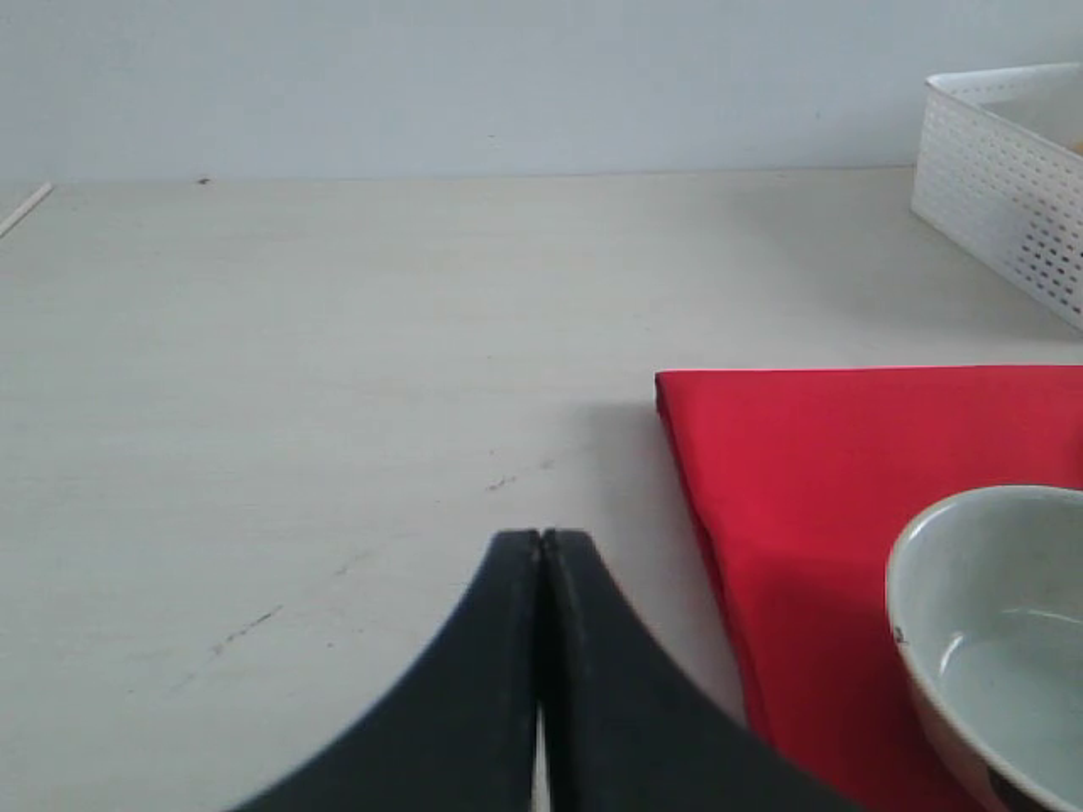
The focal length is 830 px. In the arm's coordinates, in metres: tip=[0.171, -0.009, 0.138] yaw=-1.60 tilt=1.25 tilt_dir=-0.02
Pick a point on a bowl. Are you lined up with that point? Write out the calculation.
Bowl: at (987, 567)
Where the gripper would land if lowered vertically: below the image
Error right in the image ≈ 0.148 m
Error up in the image ≈ 0.105 m
Image right, in the arm's axes = (cos(yaw), sin(yaw)) = (cos(-1.60), sin(-1.60)) = (-0.029, -1.000)
Image up, in the arm's axes = (-sin(yaw), cos(yaw)) = (1.000, -0.029)
Move = error right × image right + error up × image up = 0.148 × (-0.029, -1.000) + 0.105 × (1.000, -0.029) = (0.101, -0.151) m
Target = tip + move = (0.171, -0.009) + (0.101, -0.151) = (0.272, -0.160) m
Length of the move = √(0.101² + (-0.151)²) = 0.182 m
Lined up (within 0.02 m)? 0.182 ≥ 0.02, so no
